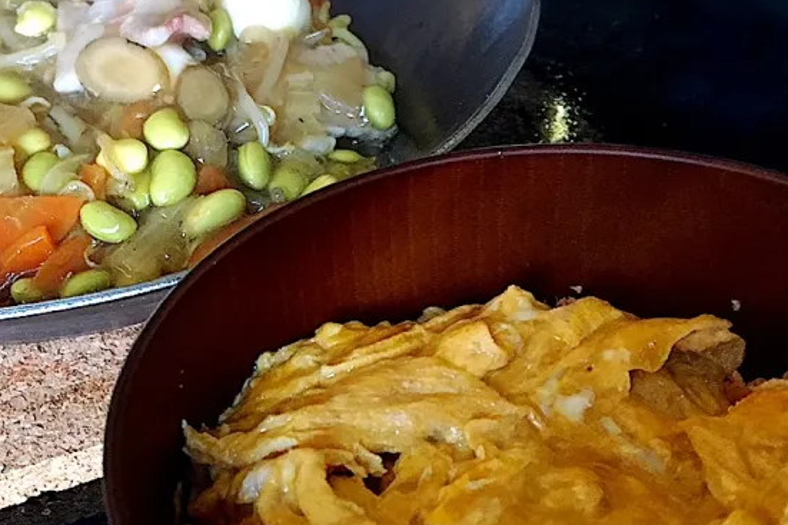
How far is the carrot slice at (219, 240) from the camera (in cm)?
31.9
